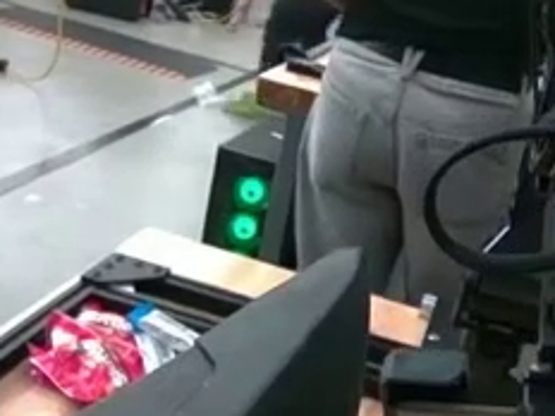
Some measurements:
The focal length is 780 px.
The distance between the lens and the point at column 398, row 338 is 2.6 feet.
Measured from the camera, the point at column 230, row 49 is 18.3 feet away.
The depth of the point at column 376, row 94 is 3.6 feet.
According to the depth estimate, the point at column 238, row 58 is 17.8 feet from the camera.
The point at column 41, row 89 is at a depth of 13.9 feet.
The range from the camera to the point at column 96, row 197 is 10.5 feet.
